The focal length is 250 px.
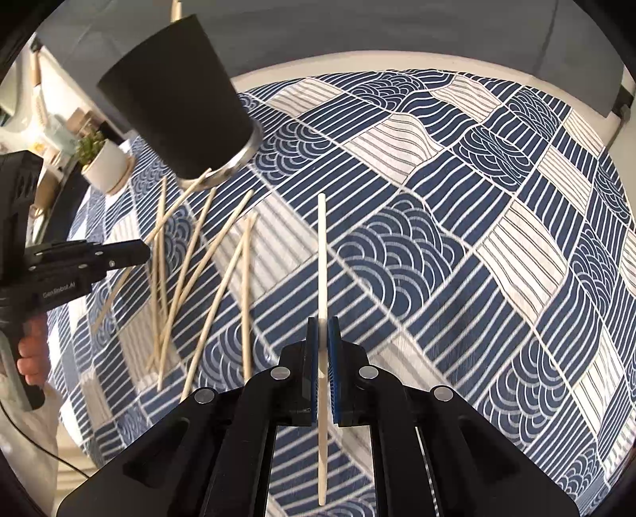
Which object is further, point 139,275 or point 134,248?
point 139,275

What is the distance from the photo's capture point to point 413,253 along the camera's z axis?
155mm

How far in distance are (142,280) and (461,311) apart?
0.280 meters

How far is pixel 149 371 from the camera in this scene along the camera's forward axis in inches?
6.60

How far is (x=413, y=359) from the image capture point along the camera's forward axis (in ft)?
0.433

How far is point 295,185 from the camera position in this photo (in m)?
0.200

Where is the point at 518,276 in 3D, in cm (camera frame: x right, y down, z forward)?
(14.4, 0.9, 13.0)

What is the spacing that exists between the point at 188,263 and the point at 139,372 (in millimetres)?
120

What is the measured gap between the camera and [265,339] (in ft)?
0.519

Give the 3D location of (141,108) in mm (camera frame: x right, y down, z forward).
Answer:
(-142, -126, 128)

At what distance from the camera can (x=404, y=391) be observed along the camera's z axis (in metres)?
0.061

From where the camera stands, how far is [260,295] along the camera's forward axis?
17.1cm

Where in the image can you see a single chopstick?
(323,254)

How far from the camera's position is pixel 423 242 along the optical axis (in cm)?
15.6

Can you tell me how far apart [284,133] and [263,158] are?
3.9cm

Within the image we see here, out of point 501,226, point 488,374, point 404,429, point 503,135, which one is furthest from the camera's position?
point 503,135

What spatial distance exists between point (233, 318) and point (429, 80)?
0.344 metres

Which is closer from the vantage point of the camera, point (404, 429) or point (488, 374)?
point (404, 429)
